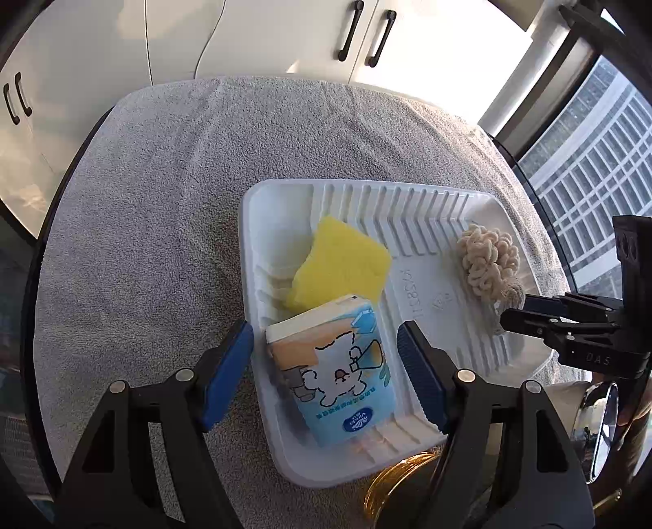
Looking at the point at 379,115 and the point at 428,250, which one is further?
the point at 379,115

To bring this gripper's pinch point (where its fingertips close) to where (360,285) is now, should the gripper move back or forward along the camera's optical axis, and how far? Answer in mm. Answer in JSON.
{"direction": "forward", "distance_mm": 24}

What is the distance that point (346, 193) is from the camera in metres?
0.188

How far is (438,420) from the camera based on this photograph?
62 mm

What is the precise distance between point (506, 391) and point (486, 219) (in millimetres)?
240

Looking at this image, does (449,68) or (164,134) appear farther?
(449,68)

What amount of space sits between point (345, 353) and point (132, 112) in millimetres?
373

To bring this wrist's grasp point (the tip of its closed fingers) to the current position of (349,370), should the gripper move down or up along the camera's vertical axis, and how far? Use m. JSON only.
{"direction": "down", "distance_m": 0.018}

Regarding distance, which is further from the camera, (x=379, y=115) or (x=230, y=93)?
(x=379, y=115)

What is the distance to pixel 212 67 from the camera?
31.2 centimetres

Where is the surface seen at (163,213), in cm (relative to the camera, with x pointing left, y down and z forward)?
(13.0, -3.8, 17.1)

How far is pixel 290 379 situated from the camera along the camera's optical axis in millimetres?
107

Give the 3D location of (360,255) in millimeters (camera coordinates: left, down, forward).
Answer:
(-24, -3, 163)

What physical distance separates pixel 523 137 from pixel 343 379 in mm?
753

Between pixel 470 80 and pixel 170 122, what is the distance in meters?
0.598

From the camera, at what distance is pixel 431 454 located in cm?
12.8

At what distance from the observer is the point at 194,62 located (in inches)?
11.47

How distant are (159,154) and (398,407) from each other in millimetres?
302

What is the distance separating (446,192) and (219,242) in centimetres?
20.3

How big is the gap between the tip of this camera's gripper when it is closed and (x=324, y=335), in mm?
20

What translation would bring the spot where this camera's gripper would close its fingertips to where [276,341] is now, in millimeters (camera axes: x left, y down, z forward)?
(21, 2, -22)

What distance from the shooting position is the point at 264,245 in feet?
0.535

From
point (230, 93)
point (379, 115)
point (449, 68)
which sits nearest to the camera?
point (230, 93)

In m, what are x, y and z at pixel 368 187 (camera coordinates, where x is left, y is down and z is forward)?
(-0.035, -0.057, 0.190)

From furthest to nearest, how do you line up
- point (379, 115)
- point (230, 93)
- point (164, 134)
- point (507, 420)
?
point (379, 115) > point (230, 93) > point (164, 134) > point (507, 420)

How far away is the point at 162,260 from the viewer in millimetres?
155

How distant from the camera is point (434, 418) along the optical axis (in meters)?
0.065
